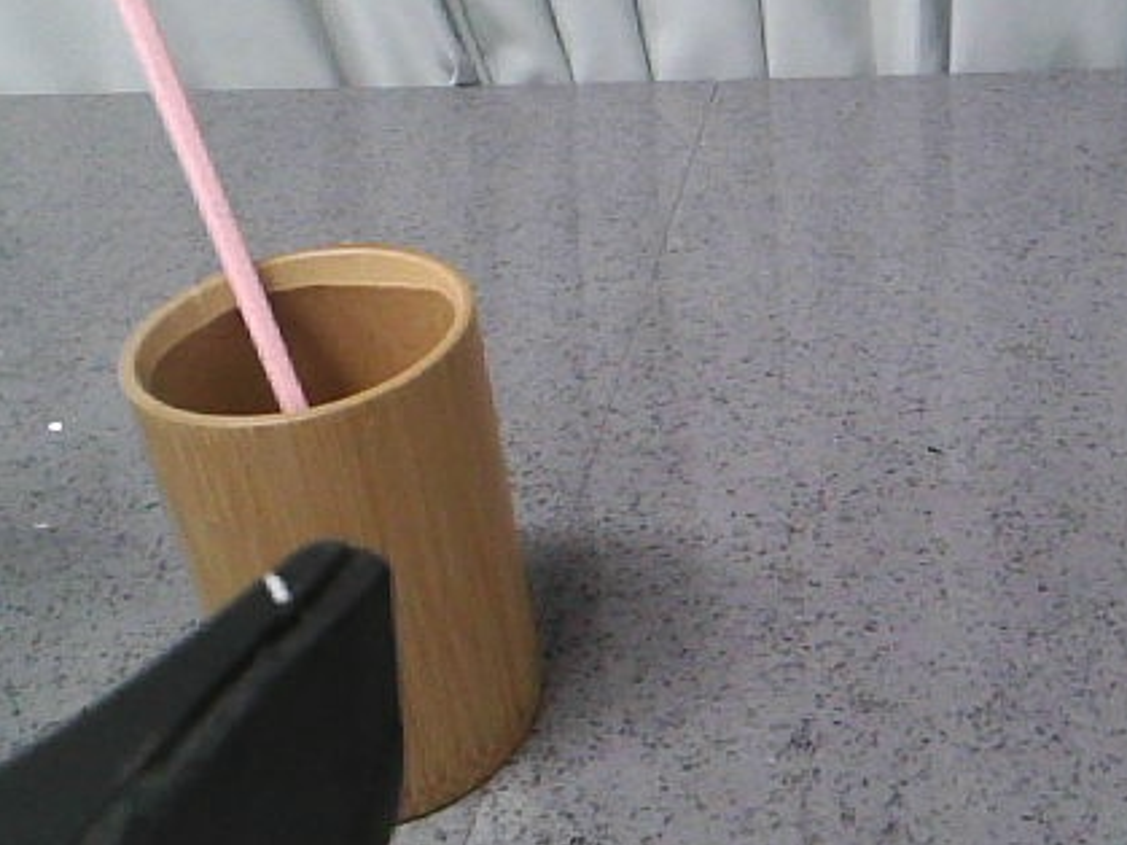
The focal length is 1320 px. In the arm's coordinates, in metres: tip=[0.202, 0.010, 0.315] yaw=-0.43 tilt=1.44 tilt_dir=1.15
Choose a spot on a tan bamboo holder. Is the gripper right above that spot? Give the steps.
Tan bamboo holder: at (351, 499)
Where the gripper would land: below the picture
Error right in the picture: about -0.108 m
Error up in the picture: about 0.151 m
Picture right, in the arm's axes = (cos(yaw), sin(yaw)) = (cos(-0.43), sin(-0.43)) = (0.909, -0.417)
Picture up, in the arm's axes = (-sin(yaw), cos(yaw)) = (0.417, 0.909)
Move = error right * picture right + error up * picture up = -0.108 * (0.909, -0.417) + 0.151 * (0.417, 0.909) = (-0.035, 0.182) m
Target = tip + move = (0.202, 0.010) + (-0.035, 0.182) = (0.167, 0.192) m
Length of the move = sqrt((-0.035)^2 + 0.182^2) = 0.185 m
Lined up (within 0.02 m)? 0.185 >= 0.02, so no
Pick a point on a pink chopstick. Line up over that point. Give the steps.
Pink chopstick: at (200, 173)
Where the gripper would land: below the picture
Error right in the picture: about -0.154 m
Error up in the picture: about 0.223 m
Picture right, in the arm's axes = (cos(yaw), sin(yaw)) = (cos(-0.43), sin(-0.43)) = (0.909, -0.417)
Picture up, in the arm's axes = (-sin(yaw), cos(yaw)) = (0.417, 0.909)
Move = error right * picture right + error up * picture up = -0.154 * (0.909, -0.417) + 0.223 * (0.417, 0.909) = (-0.047, 0.267) m
Target = tip + move = (0.202, 0.010) + (-0.047, 0.267) = (0.155, 0.277) m
Length of the move = sqrt((-0.047)^2 + 0.267^2) = 0.271 m
Lined up before the move (within 0.02 m)? 0.271 >= 0.02, so no
